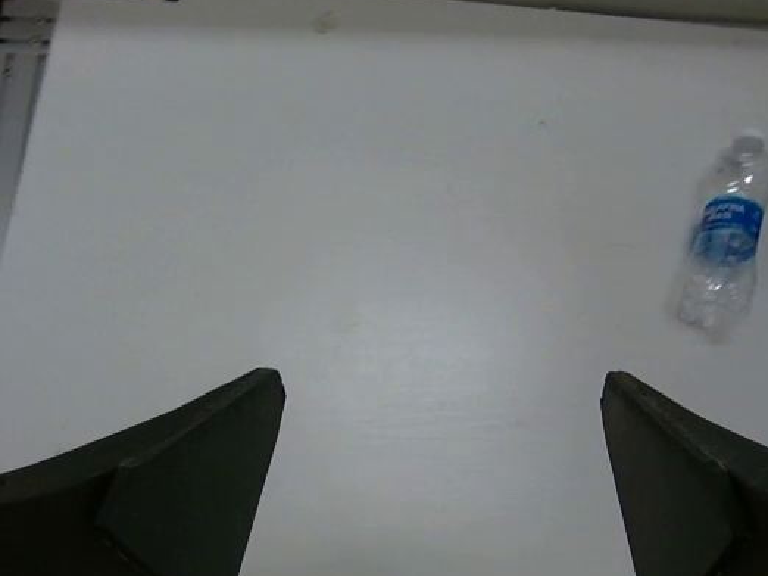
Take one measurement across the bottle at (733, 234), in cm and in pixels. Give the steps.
Real span ≈ 5.7 cm
Edge pixels: (696, 228), (756, 239)
Span in the image = √((756 − 696)² + (239 − 228)²) = 61 px
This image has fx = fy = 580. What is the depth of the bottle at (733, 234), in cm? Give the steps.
Distance = focal length × real span ÷ span in the image = 580 × 5.7 ÷ 61 = 54.2 cm
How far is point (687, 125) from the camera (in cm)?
66.0
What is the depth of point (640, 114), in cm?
65.5
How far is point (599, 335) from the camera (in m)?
0.556
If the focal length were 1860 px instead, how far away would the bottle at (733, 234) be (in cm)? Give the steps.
Distance = focal length × real span ÷ span in the image = 1860 × 5.7 ÷ 61 = 173.8 cm
